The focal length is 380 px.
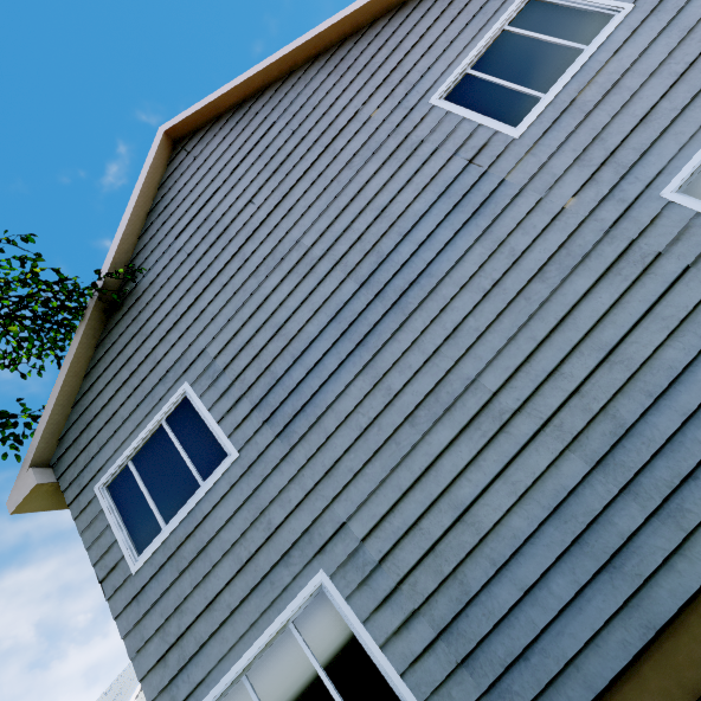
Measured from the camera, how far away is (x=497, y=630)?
10.6 ft

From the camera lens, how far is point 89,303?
238 inches

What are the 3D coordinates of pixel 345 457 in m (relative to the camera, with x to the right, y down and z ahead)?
(-0.06, 1.16, 4.13)

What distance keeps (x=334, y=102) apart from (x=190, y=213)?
2.87 m

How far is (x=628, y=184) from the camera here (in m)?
3.85

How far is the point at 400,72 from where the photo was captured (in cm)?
539

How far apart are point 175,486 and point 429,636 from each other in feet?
11.2

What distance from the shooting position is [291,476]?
4.28 m

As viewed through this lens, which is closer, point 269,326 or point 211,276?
point 269,326

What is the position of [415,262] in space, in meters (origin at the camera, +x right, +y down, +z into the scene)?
(0.76, -1.04, 4.48)

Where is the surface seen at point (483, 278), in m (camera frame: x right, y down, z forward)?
(1.45, -0.78, 4.12)

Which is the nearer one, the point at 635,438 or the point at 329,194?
the point at 635,438

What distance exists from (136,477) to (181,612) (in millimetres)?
1786

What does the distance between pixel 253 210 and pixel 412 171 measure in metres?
2.40

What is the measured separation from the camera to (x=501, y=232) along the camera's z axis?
165 inches

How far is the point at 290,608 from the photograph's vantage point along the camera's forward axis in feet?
12.7

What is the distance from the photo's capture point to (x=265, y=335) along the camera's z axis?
4.96 meters

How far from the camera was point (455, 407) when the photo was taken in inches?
152

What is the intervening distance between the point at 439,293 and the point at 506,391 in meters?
1.29

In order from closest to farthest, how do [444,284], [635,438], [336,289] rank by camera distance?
[635,438] < [444,284] < [336,289]

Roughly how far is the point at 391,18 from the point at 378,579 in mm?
7600

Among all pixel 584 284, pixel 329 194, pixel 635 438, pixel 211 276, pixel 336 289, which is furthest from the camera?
pixel 211 276

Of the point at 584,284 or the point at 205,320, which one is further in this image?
the point at 205,320
